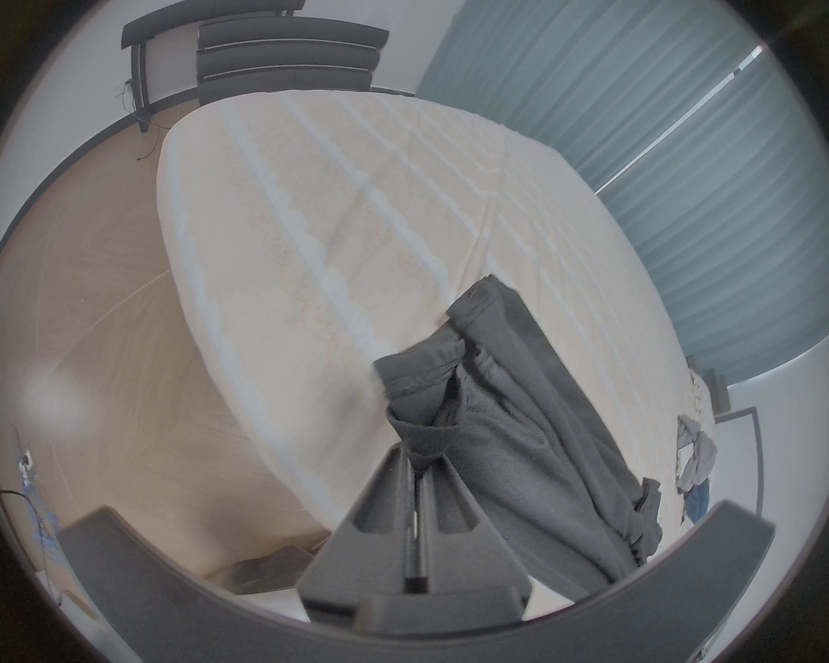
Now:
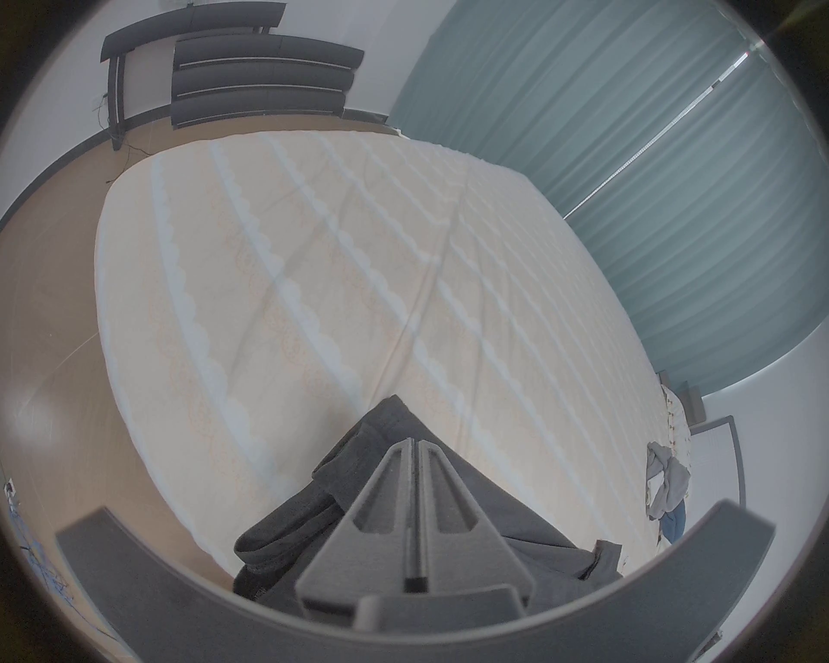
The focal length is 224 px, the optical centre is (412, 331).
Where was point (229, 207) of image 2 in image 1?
[308, 135]
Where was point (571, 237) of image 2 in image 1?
[603, 212]
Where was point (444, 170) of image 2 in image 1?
[485, 134]
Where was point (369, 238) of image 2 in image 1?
[434, 173]
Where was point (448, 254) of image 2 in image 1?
[500, 198]
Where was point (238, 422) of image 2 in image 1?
[330, 291]
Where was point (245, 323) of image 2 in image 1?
[337, 214]
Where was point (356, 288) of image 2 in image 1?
[431, 205]
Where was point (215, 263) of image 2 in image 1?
[303, 170]
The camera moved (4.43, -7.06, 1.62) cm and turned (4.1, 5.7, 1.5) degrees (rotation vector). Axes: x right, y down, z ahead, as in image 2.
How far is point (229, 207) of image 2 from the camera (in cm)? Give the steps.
Match in image 1: (308, 135)
Lens distortion: too large to triangulate
Depth ≈ 16.1 cm
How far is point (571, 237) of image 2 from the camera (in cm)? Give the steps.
Match in image 1: (603, 212)
Lens distortion: too large to triangulate
Depth ≈ 81.5 cm
